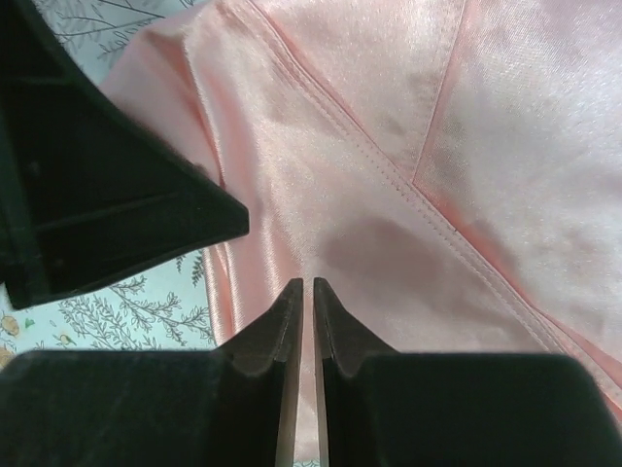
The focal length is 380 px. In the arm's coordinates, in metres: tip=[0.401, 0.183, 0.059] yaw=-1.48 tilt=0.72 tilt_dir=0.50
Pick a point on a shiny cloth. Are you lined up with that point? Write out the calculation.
Shiny cloth: at (420, 151)
Going straight down, the gripper lands at: (335, 261)
Offset right in the image ≈ 0.037 m
Offset up in the image ≈ 0.051 m
Image right, in the arm's axes = (cos(yaw), sin(yaw)) = (cos(-1.48), sin(-1.48)) = (0.091, -0.996)
Image up, in the arm's axes = (-sin(yaw), cos(yaw)) = (0.996, 0.091)
Move = offset right · image right + offset up · image up = 0.037 · (0.091, -0.996) + 0.051 · (0.996, 0.091) = (0.054, -0.032) m
Goal = tip + move = (0.401, 0.183) + (0.054, -0.032) = (0.455, 0.151) m
Distance to move = √(0.054² + (-0.032)²) = 0.063 m
Lined up (within 0.02 m)? 0.063 ≥ 0.02, so no
